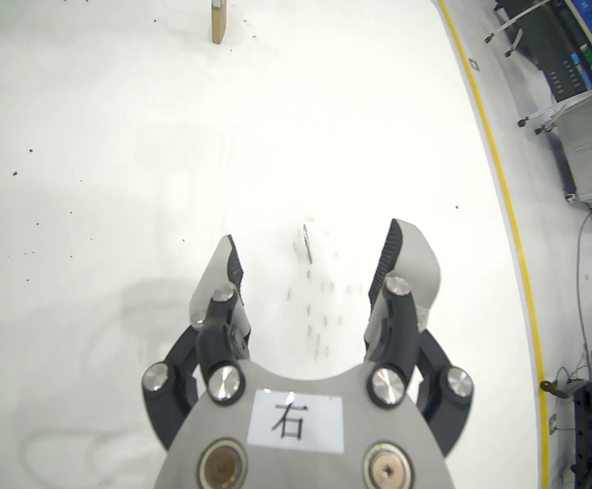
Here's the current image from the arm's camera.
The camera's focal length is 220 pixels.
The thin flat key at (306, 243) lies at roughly 200 millimetres from the camera.
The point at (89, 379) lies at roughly 138 millimetres from the camera.
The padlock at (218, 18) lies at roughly 195 millimetres from the camera.
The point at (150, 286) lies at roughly 161 millimetres from the camera.
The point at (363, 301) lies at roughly 204 millimetres from the camera.
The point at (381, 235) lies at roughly 227 millimetres from the camera.
